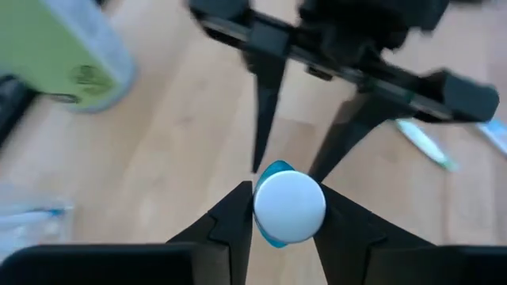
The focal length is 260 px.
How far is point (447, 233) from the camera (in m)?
0.243
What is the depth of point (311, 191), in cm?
8.5
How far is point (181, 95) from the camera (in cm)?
31.4
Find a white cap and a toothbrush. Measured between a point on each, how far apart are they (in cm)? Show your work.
White cap: at (289, 201), depth ≈ 8.4 cm
Toothbrush: at (409, 129), depth ≈ 27.7 cm
Offset in the image plane ≈ 16.0 cm
Depth offset = 27.7 − 8.4 = 19.3 cm
Total distance = √(offset in the image plane² + depth offset²) = √(16.0² + 19.3²) = 25.1 cm
